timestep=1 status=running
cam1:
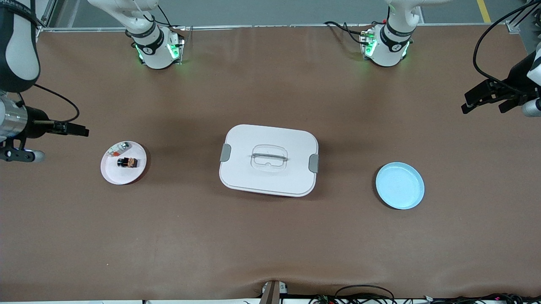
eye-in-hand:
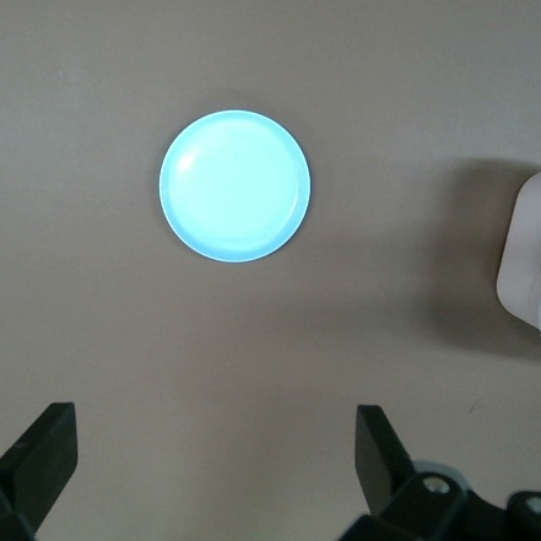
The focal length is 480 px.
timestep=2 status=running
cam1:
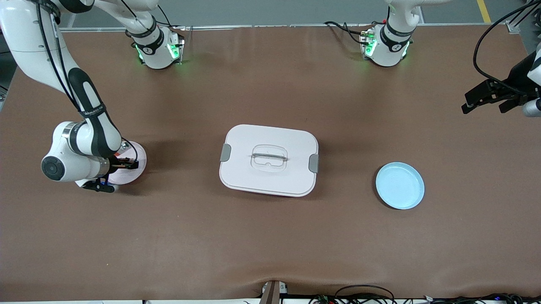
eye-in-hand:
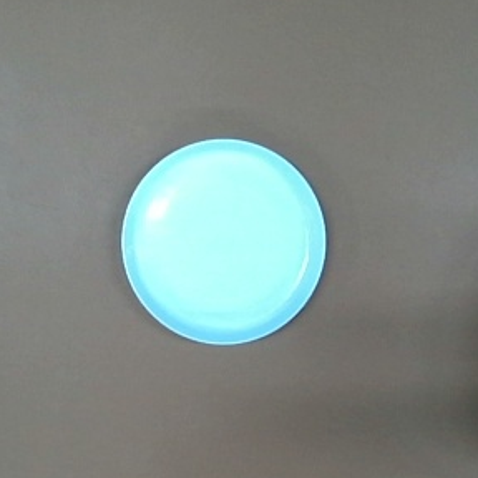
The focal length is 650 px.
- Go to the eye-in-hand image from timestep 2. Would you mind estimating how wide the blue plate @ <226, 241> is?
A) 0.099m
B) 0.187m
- B
